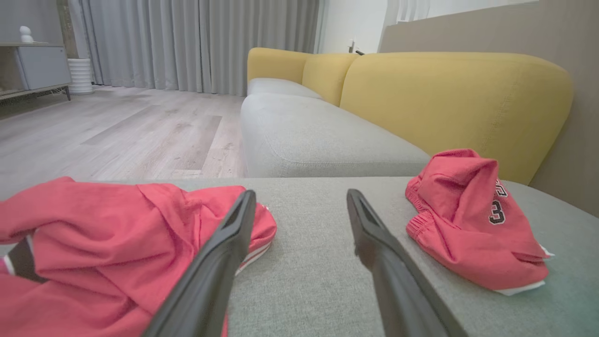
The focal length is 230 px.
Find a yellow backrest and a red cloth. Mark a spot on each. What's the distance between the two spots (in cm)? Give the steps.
Yellow backrest: at (483, 102), depth ≈ 64.2 cm
Red cloth: at (469, 228), depth ≈ 25.0 cm
Offset in the image plane ≈ 43.9 cm
Depth offset = 64.2 - 25.0 = 39.2 cm
Total distance = sqrt(offset in the image plane^2 + depth offset^2) = sqrt(43.9^2 + 39.2^2) = 58.9 cm
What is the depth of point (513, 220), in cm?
25.1
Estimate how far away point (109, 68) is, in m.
2.855
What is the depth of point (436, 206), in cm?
26.6
